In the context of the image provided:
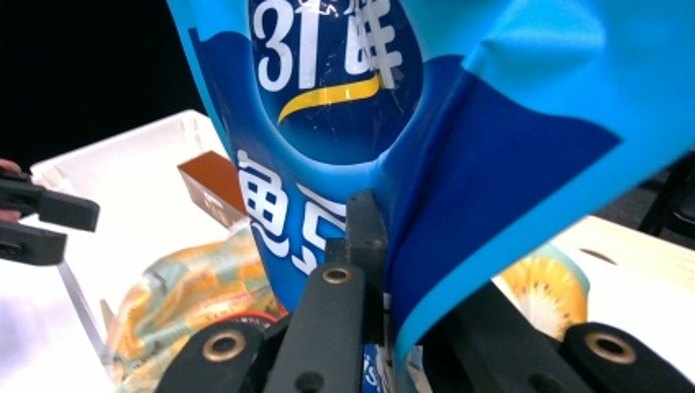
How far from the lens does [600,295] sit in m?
0.295

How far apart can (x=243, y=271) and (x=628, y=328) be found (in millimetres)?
291

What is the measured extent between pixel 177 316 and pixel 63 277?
8.88 inches

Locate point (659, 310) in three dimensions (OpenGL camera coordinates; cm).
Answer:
(24.8, -9.1, -28.0)

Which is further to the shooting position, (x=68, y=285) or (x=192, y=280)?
(x=68, y=285)

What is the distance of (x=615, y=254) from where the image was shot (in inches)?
13.34

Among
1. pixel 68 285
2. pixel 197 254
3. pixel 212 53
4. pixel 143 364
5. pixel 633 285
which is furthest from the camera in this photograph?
pixel 68 285

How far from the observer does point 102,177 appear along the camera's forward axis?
0.437 m

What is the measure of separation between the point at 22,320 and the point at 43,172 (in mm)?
158

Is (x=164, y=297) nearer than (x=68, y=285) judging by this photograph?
Yes

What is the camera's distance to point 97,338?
0.974 feet

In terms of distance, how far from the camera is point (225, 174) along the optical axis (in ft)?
1.285

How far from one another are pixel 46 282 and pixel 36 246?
184 mm

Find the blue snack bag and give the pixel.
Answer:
(345, 99)

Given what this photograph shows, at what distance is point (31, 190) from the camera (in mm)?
263

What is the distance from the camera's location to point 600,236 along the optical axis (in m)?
0.363

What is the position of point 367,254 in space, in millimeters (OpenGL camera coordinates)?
(5, -13, -78)

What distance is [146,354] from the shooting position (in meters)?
0.208
